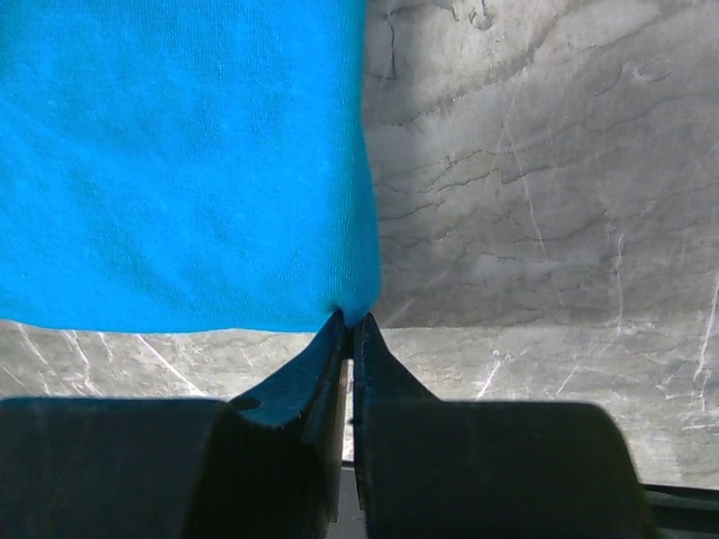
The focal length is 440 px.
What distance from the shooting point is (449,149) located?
0.342ft

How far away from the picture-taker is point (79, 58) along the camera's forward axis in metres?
0.098

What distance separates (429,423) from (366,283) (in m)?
0.099

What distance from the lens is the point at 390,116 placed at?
0.102 meters

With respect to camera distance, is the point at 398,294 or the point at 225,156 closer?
the point at 225,156

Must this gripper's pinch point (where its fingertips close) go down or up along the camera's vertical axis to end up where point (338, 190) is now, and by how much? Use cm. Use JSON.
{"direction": "up", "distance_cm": 3.8}

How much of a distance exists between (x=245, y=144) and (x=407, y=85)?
1.61 inches

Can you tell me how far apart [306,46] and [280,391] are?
0.226 feet

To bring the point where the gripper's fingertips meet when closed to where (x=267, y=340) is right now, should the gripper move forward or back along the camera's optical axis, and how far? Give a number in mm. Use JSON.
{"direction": "forward", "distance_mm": 23}

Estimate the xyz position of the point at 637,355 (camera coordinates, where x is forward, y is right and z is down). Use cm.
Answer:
(13.7, 8.4, 2.8)

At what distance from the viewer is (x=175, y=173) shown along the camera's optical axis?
11.6 cm

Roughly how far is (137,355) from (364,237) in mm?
140

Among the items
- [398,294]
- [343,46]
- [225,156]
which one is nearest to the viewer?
[343,46]

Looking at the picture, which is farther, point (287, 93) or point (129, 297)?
point (129, 297)

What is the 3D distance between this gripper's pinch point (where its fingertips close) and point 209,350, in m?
0.073

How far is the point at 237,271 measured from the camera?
0.136 m

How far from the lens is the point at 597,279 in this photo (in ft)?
0.395

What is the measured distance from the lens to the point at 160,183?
0.119 m

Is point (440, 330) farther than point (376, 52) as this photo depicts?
Yes

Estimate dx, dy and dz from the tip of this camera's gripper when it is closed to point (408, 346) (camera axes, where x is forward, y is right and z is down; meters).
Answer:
(0.008, 0.019, 0.010)

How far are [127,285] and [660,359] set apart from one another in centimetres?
17.4

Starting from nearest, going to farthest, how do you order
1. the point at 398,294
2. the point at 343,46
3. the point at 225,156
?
the point at 343,46 → the point at 225,156 → the point at 398,294

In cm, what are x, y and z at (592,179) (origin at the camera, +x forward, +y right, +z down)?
(10.2, 5.2, -2.0)

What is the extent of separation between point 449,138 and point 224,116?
0.053m

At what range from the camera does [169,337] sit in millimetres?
185

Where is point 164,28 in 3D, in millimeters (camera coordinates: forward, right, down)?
(92, -43, -50)

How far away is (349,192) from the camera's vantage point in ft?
0.369
